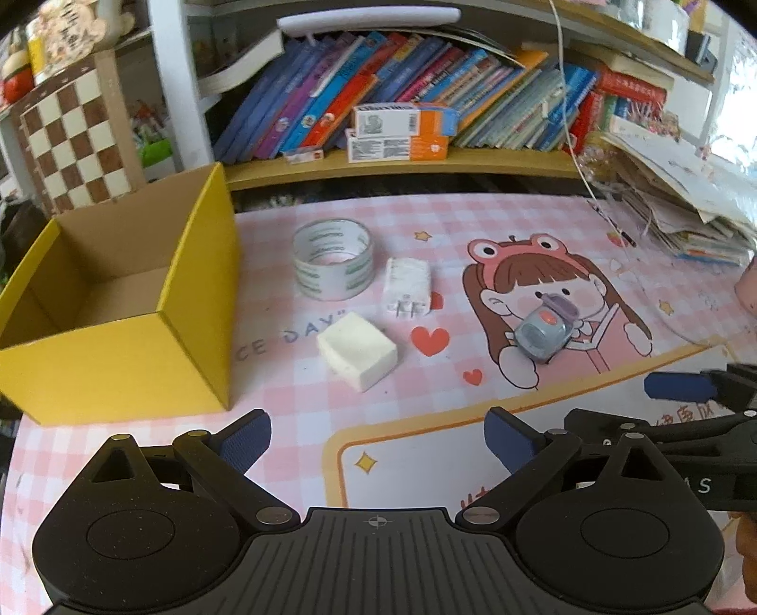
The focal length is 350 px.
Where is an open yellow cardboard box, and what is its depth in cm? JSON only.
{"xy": [118, 360], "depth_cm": 18.5}
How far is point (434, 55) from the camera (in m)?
0.394
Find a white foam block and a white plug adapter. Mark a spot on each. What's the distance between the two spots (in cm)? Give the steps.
White foam block: at (357, 350), depth ≈ 26.3 cm
White plug adapter: at (408, 286), depth ≈ 31.2 cm
Offset across the image ≈ 6.8 cm
Depth offset = 31.2 - 26.3 = 4.9 cm
Distance = √(offset across the image² + depth offset²) = √(6.8² + 4.9²) = 8.4 cm
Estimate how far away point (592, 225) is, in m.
0.447
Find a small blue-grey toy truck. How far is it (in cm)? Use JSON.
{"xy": [542, 334], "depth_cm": 26.5}
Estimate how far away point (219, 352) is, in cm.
26.1
